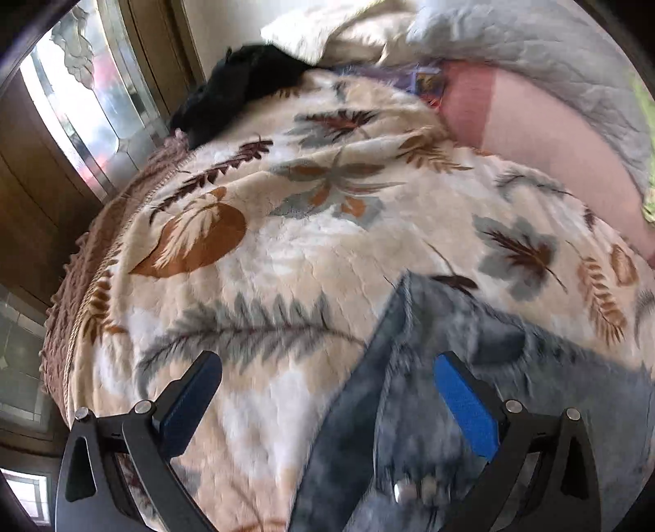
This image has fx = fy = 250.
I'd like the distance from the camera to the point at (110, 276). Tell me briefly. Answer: Maybe 24.3 cm.
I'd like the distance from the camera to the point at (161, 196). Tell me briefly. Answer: Maybe 31.1 cm.
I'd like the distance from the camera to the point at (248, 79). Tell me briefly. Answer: Maybe 35.7 cm.
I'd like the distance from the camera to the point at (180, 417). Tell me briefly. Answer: Maybe 6.9 cm.
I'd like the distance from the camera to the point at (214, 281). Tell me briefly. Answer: Maybe 23.3 cm.
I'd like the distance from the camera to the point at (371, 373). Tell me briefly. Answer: Maybe 17.7 cm.
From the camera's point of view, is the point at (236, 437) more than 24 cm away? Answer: no
